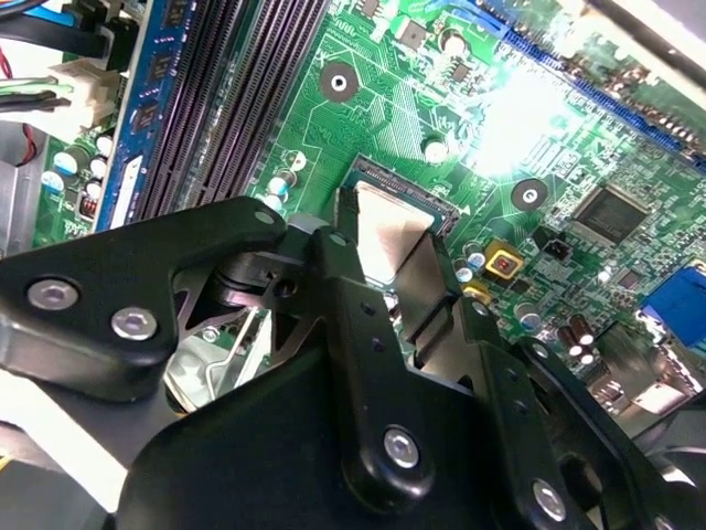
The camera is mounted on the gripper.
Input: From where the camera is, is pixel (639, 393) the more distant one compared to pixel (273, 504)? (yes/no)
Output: yes
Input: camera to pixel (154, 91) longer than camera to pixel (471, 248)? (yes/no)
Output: no
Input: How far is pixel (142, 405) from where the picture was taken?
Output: 6.5 centimeters
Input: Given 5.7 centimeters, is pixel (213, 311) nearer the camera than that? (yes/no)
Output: no
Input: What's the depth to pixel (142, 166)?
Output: 14.3 centimeters
